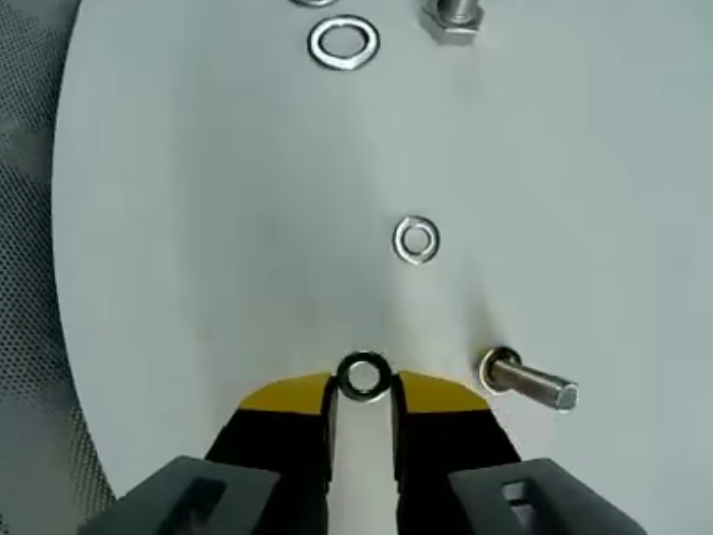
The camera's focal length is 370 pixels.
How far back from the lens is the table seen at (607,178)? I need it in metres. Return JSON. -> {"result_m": 0.158}
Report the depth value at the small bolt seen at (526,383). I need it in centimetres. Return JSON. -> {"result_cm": 11.1}
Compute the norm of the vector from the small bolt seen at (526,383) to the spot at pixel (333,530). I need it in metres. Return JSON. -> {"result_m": 0.113}
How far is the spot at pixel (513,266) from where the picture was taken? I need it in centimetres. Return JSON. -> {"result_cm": 15.4}
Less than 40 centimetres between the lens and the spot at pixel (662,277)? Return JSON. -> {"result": true}
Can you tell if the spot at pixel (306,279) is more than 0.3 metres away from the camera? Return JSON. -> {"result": false}
